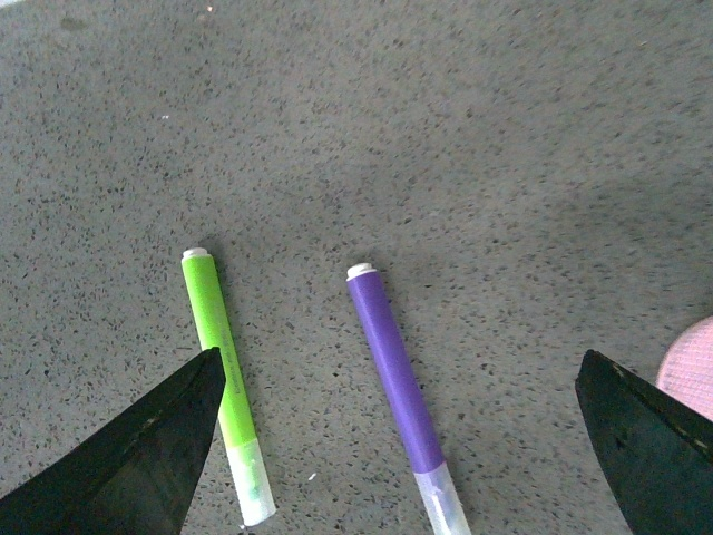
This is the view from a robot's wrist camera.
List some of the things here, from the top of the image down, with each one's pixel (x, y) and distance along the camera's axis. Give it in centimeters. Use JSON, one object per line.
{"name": "pink round object", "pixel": [685, 373], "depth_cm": 18.8}
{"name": "green marker", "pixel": [244, 455], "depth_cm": 20.5}
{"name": "purple marker", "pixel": [432, 476], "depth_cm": 19.2}

